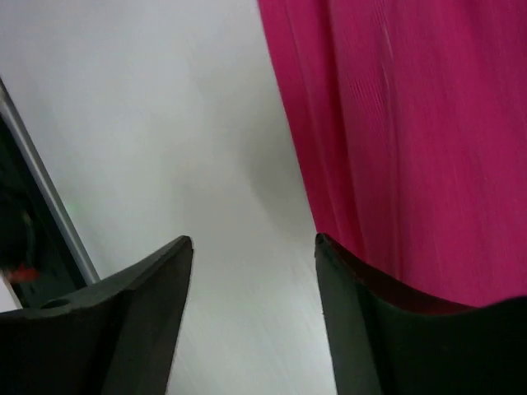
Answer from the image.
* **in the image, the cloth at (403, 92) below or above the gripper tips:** above
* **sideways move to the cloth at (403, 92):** 7 cm right
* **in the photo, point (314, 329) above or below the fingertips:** below
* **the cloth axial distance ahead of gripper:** 4 cm
